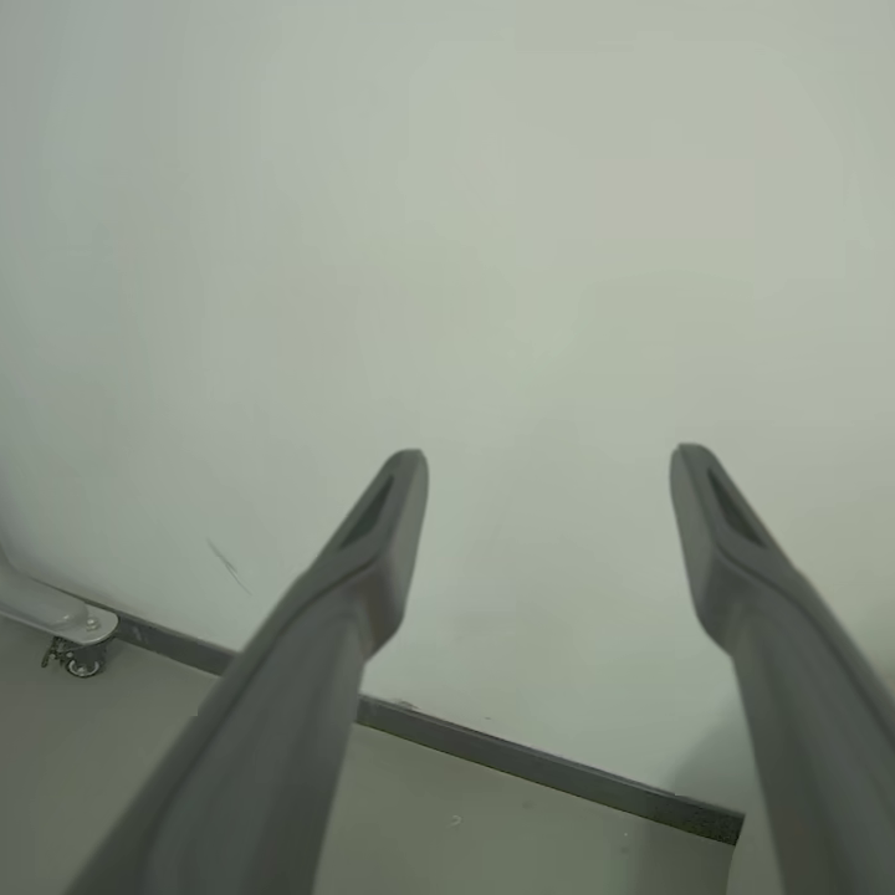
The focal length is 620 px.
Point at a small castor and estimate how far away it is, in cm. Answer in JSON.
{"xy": [82, 660], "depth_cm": 68.0}
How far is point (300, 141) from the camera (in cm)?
39.8
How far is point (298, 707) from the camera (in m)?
0.067
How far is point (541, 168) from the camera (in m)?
0.359
